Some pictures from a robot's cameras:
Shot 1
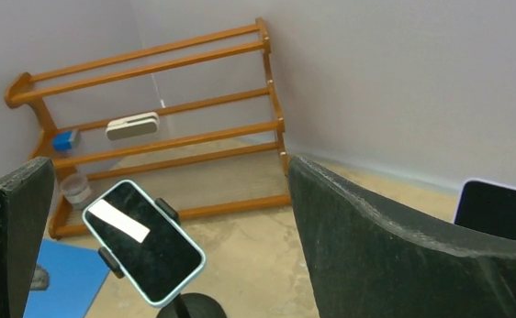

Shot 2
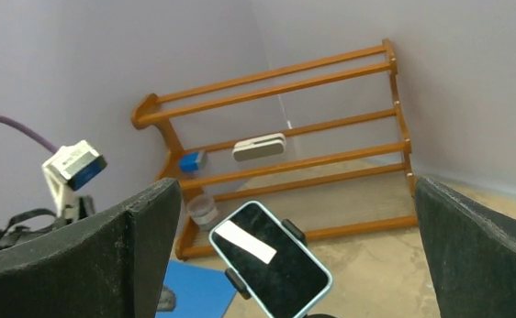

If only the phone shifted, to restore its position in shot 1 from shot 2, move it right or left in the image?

left

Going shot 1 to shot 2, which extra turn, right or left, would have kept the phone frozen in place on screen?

right

